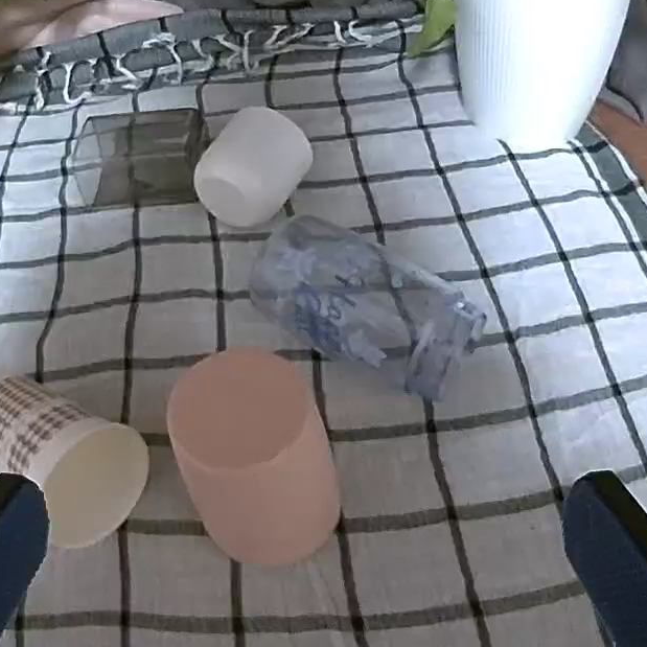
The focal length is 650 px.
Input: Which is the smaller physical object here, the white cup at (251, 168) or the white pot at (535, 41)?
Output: The white cup
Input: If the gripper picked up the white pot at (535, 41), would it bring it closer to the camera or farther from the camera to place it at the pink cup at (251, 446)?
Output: Closer
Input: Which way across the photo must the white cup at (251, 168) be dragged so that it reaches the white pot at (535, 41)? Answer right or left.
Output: Right
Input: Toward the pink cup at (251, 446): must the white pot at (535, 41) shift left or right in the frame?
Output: Left
